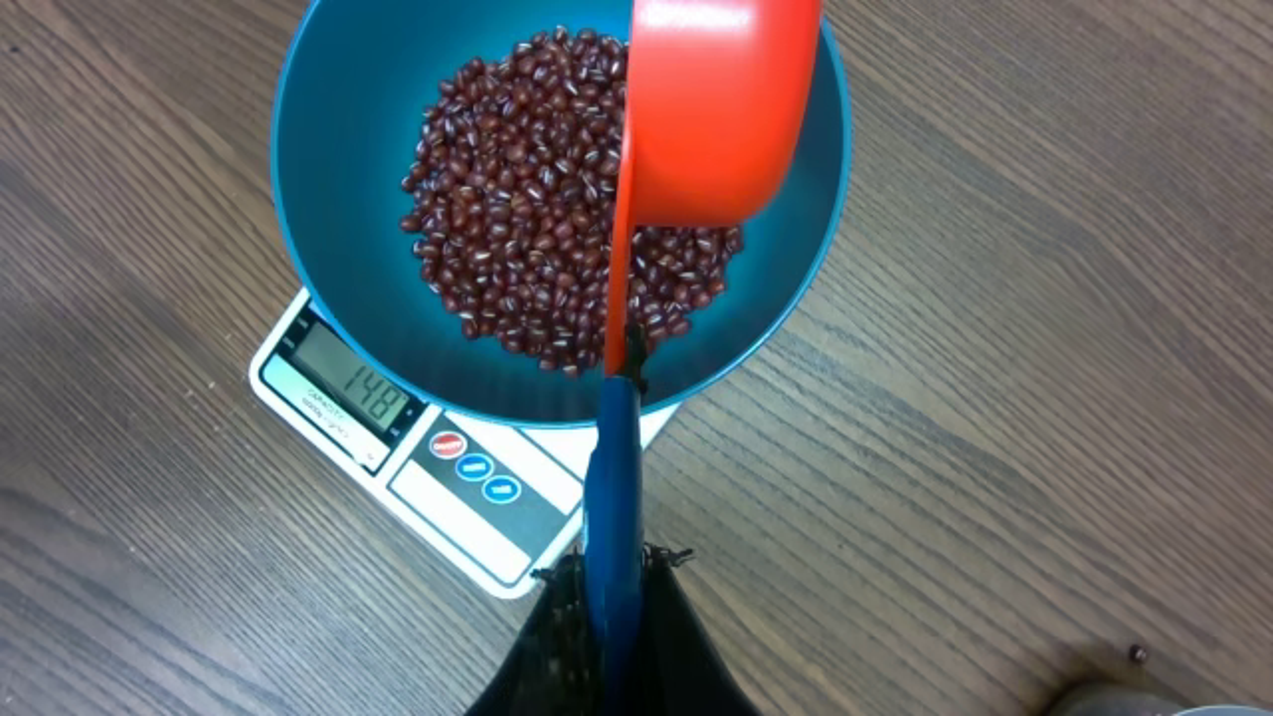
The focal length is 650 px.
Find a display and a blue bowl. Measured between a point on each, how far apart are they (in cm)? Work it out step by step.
Display: pixel (325, 357), depth: about 26.7 cm
Blue bowl: pixel (378, 48), depth: about 21.3 cm
Gap across the image: about 11.1 cm
Depth gap = 26.7 - 21.3 = 5.4 cm
Distance = sqrt(gap across the image^2 + depth gap^2) = sqrt(11.1^2 + 5.4^2) = 12.3 cm
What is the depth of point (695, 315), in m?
0.233
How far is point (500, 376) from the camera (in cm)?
20.6
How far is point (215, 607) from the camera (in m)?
0.280
